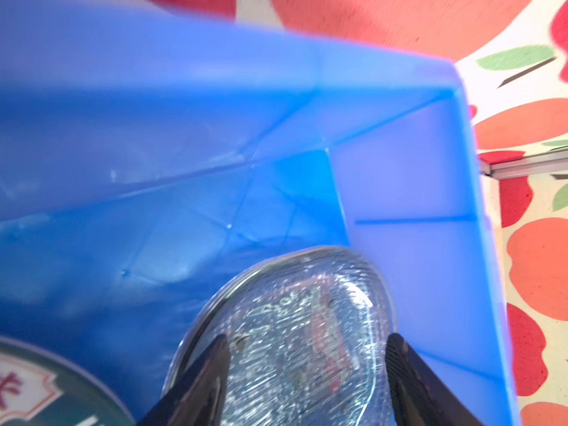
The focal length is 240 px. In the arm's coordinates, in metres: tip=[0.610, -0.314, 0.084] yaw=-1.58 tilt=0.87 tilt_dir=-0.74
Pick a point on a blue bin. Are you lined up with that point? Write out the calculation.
Blue bin: at (416, 185)
Spot straight below the gripper: (263, 322)
Gap right in the picture ≈ 0.078 m
Gap up in the picture ≈ 0.071 m
Picture right, in the arm's axes = (cos(yaw), sin(yaw)) = (cos(-1.58), sin(-1.58)) = (-0.009, -1.000)
Picture up, in the arm's axes = (-sin(yaw), cos(yaw)) = (1.000, -0.009)
Move = gap right · picture right + gap up · picture up = 0.078 · (-0.009, -1.000) + 0.071 · (1.000, -0.009) = (0.070, -0.079) m
Goal = tip + move = (0.610, -0.314) + (0.070, -0.079) = (0.680, -0.393) m
Length of the move = √(0.070² + (-0.079)²) = 0.106 m
Lined up (within 0.02 m)? 0.106 ≥ 0.02, so no
